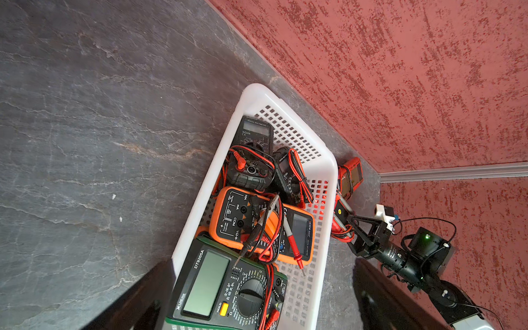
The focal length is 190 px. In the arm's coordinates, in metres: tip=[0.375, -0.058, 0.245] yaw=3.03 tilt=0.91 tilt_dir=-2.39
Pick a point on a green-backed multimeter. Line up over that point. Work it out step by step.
Green-backed multimeter: pixel (219, 292)
Where the gripper would land: (182, 234)
Error right in the picture ≈ 0.057 m
Error up in the picture ≈ -0.075 m
Picture right, in the arm's axes = (cos(yaw), sin(yaw)) = (cos(3.03), sin(3.03)) = (-0.994, 0.111)
Picture up, in the arm's axes = (-sin(yaw), cos(yaw)) = (-0.111, -0.994)
Move = error right × picture right + error up × picture up = 0.057 × (-0.994, 0.111) + (-0.075) × (-0.111, -0.994) = (-0.048, 0.081) m
New position = tip + move = (0.375, -0.058) + (-0.048, 0.081) = (0.327, 0.023) m
Distance to move = √((-0.048)² + 0.081²) = 0.094 m
Lined up before the move (within 0.02 m)? 0.094 ≥ 0.02, so no
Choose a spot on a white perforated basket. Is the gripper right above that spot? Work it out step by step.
White perforated basket: pixel (261, 104)
Where the gripper would land: (182, 234)
Error right in the picture ≈ 0.118 m
Error up in the picture ≈ 0.175 m
Picture right, in the arm's axes = (cos(yaw), sin(yaw)) = (cos(3.03), sin(3.03)) = (-0.994, 0.111)
Picture up, in the arm's axes = (-sin(yaw), cos(yaw)) = (-0.111, -0.994)
Move = error right × picture right + error up × picture up = 0.118 × (-0.994, 0.111) + 0.175 × (-0.111, -0.994) = (-0.137, -0.161) m
New position = tip + move = (0.375, -0.058) + (-0.137, -0.161) = (0.238, -0.219) m
Distance to move = √((-0.137)² + (-0.161)²) = 0.211 m
Lined up (within 0.02 m)? 0.211 ≥ 0.02, so no
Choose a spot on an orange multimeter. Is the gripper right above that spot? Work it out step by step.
Orange multimeter: pixel (239, 206)
Where the gripper would land: (182, 234)
Error right in the picture ≈ 0.087 m
Error up in the picture ≈ 0.022 m
Picture right, in the arm's axes = (cos(yaw), sin(yaw)) = (cos(3.03), sin(3.03)) = (-0.994, 0.111)
Picture up, in the arm's axes = (-sin(yaw), cos(yaw)) = (-0.111, -0.994)
Move = error right × picture right + error up × picture up = 0.087 × (-0.994, 0.111) + 0.022 × (-0.111, -0.994) = (-0.089, -0.012) m
New position = tip + move = (0.375, -0.058) + (-0.089, -0.012) = (0.286, -0.070) m
Distance to move = √((-0.089)² + (-0.012)²) = 0.090 m
Lined up (within 0.02 m)? 0.090 ≥ 0.02, so no
